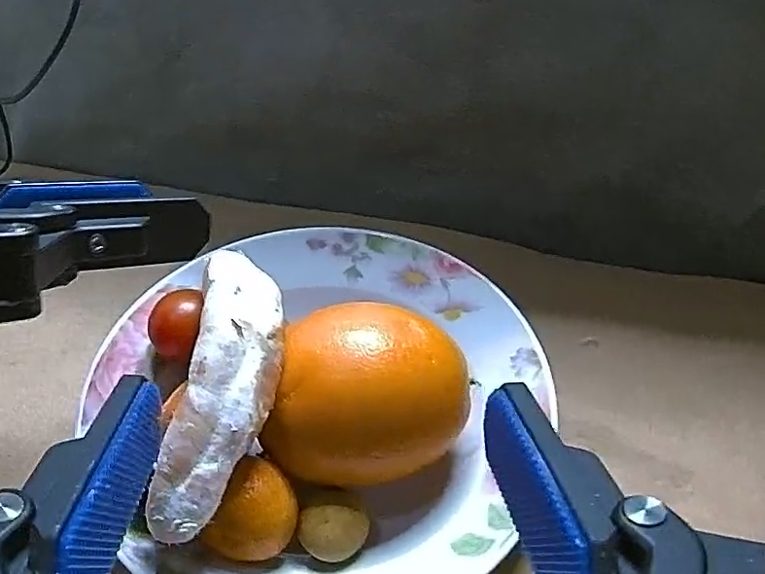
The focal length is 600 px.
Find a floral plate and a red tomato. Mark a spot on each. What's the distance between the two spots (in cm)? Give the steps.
Floral plate: at (439, 523), depth ≈ 18.2 cm
Red tomato: at (175, 317), depth ≈ 22.4 cm
Offset across the image ≈ 11.6 cm
Depth offset = 22.4 - 18.2 = 4.2 cm
Distance = √(offset across the image² + depth offset²) = √(11.6² + 4.2²) = 12.3 cm
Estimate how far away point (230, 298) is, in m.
0.184
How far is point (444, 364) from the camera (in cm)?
18.3
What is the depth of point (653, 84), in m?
0.219
